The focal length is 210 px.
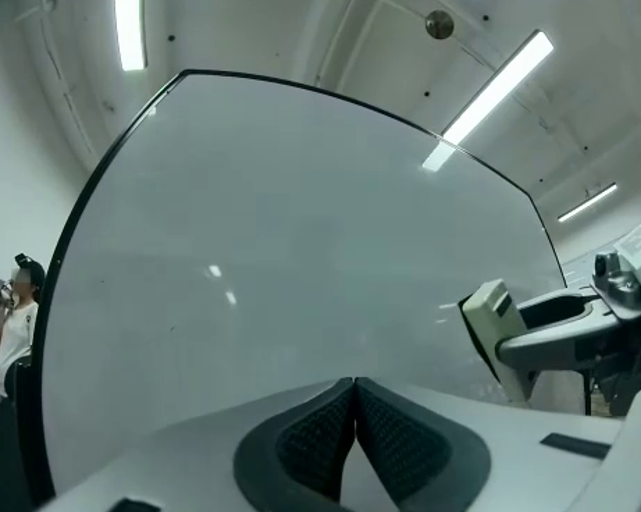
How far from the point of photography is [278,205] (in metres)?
0.26

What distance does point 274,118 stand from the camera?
342mm

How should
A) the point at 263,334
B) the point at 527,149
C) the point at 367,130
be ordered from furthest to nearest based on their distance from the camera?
the point at 527,149, the point at 367,130, the point at 263,334

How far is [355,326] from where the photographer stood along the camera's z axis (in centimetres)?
20.6

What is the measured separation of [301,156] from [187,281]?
0.23 m

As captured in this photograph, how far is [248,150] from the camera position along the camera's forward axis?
289 mm

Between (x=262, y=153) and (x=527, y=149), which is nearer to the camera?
(x=262, y=153)

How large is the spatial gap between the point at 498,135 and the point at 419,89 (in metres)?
1.34

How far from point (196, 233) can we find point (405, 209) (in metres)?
0.29

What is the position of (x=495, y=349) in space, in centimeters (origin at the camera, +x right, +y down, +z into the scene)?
(13.8, 7.3, 12.2)

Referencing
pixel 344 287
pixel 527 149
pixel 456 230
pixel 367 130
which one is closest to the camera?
pixel 344 287

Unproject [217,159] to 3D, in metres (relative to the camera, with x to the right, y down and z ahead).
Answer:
(-0.142, -0.133, 0.270)

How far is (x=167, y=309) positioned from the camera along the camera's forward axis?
0.17m

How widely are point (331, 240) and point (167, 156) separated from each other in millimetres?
258

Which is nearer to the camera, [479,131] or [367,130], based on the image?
[367,130]

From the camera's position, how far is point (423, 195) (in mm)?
348

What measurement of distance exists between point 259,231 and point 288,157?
5.36 inches

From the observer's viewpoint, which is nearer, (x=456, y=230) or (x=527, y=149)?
(x=456, y=230)

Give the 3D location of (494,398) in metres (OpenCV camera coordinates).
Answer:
(0.247, 0.203, 0.199)

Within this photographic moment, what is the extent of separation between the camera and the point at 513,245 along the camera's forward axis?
392 mm

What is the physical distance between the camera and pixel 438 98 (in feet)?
6.02

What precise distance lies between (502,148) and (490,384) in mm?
3504

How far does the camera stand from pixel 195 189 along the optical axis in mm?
240
